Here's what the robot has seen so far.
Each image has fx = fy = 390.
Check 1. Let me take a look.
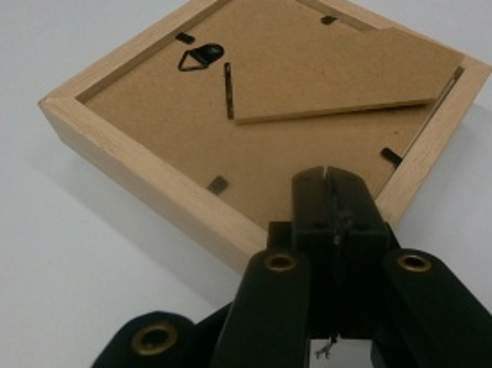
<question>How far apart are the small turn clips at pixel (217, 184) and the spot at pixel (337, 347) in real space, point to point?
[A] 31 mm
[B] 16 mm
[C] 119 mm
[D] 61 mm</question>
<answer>D</answer>
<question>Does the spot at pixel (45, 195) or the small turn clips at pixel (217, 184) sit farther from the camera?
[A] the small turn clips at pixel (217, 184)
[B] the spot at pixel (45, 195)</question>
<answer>B</answer>
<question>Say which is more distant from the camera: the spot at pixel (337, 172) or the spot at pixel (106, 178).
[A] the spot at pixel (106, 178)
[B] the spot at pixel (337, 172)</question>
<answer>A</answer>
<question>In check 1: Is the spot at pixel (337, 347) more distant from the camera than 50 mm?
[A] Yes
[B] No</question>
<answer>A</answer>
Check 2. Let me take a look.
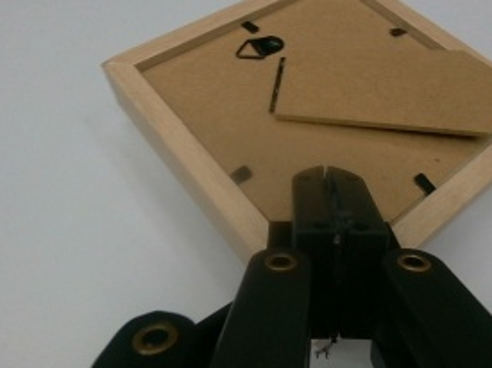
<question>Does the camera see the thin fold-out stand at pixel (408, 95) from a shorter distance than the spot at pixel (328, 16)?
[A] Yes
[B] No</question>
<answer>A</answer>
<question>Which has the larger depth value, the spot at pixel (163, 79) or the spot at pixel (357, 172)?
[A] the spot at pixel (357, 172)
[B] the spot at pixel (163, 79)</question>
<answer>B</answer>
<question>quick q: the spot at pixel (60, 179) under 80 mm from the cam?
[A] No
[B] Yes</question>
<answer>A</answer>
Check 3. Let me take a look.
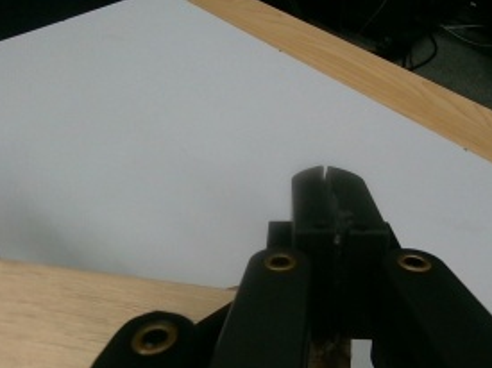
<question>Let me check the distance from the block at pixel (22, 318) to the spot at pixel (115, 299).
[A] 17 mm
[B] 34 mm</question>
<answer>A</answer>
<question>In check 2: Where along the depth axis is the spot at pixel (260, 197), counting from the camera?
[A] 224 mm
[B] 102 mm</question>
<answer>B</answer>
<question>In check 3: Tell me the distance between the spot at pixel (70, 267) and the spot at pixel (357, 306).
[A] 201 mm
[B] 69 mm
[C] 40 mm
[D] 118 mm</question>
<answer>A</answer>
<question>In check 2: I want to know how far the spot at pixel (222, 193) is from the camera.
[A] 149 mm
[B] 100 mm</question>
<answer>B</answer>
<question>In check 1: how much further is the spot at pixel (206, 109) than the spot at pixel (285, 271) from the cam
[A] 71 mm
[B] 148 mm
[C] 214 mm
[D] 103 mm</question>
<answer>A</answer>
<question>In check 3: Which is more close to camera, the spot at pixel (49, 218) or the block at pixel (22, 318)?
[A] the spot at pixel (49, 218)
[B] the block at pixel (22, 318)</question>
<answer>B</answer>
